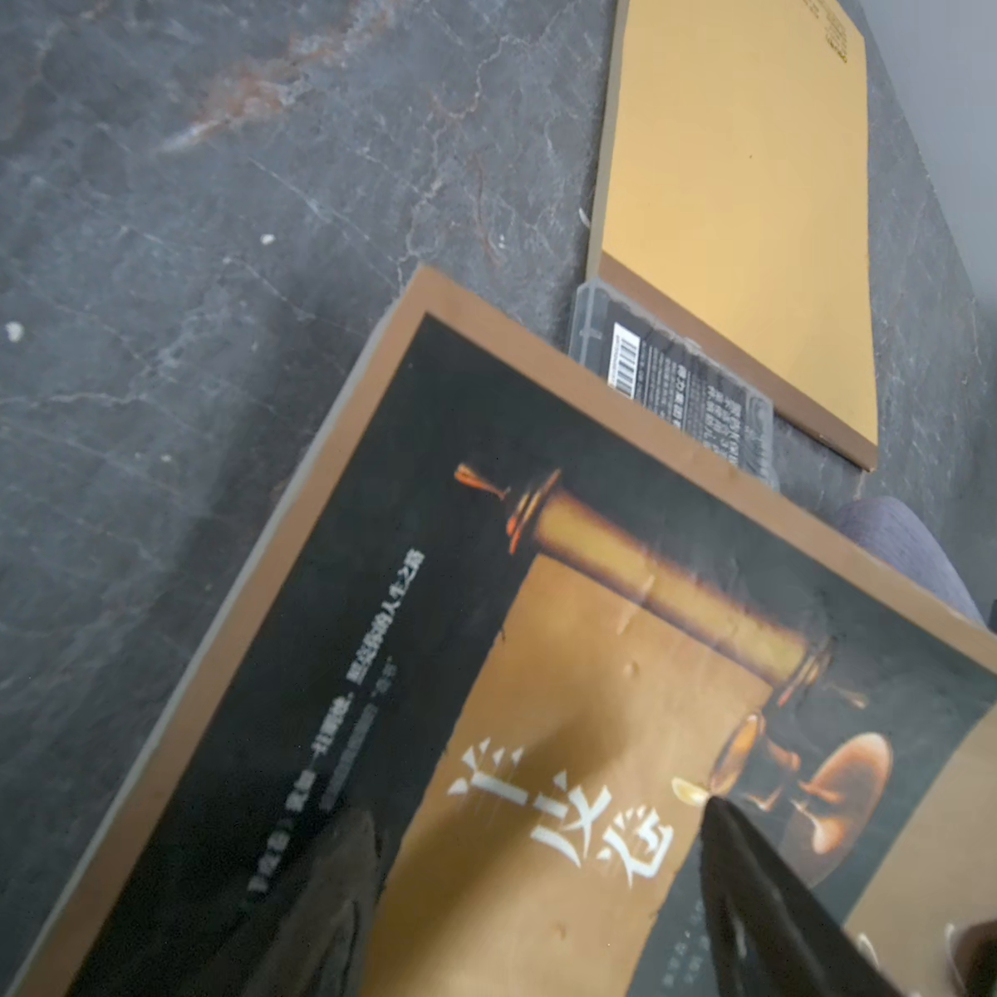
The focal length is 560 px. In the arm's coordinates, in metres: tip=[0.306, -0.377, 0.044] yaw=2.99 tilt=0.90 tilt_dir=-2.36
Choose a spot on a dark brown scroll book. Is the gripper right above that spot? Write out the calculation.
Dark brown scroll book: pixel (538, 635)
Going straight down, the gripper lands at: (533, 816)
Gap right in the picture ≈ -0.004 m
Gap up in the picture ≈ 0.029 m
Picture right, in the arm's axes = (cos(yaw), sin(yaw)) = (cos(2.99), sin(2.99)) = (-0.989, 0.151)
Picture up, in the arm's axes = (-sin(yaw), cos(yaw)) = (-0.151, -0.989)
Move = gap right * picture right + gap up * picture up = -0.004 * (-0.989, 0.151) + 0.029 * (-0.151, -0.989) = (0.000, -0.029) m
New position = tip + move = (0.306, -0.377) + (0.000, -0.029) = (0.306, -0.406) m
Length of the move = sqrt(0.000^2 + (-0.029)^2) = 0.029 m
Lined up (within 0.02 m)? 0.029 >= 0.02, so no
